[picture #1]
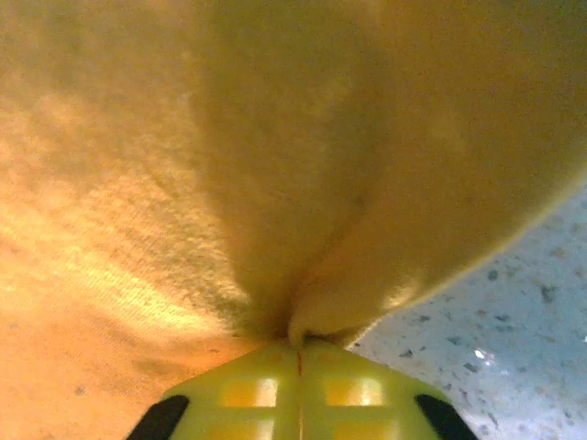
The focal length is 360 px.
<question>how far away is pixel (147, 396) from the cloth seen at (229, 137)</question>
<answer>3.5 inches</answer>
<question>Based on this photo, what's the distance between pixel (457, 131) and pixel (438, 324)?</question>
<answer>1.6 inches</answer>
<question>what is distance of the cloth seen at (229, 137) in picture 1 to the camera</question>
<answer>3.0 inches</answer>
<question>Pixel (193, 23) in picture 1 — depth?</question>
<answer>2.7 inches</answer>
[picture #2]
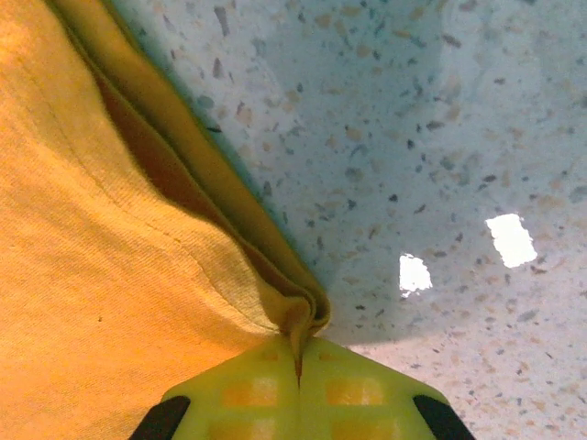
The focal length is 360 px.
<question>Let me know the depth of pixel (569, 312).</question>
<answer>3.2 inches</answer>
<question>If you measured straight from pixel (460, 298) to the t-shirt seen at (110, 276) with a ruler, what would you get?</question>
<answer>3.4 inches</answer>
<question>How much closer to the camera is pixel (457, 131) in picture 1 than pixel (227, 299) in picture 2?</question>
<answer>0.8 inches</answer>
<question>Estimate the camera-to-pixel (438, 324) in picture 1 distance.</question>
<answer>3.1 inches</answer>
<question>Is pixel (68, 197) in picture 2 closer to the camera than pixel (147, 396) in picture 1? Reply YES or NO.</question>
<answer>YES</answer>
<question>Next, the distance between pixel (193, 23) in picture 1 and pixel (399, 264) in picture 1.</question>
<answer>2.5 inches</answer>
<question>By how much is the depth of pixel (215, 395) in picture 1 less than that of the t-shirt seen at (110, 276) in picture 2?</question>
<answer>1.0 inches</answer>
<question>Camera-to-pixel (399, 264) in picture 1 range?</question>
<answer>2.9 inches</answer>
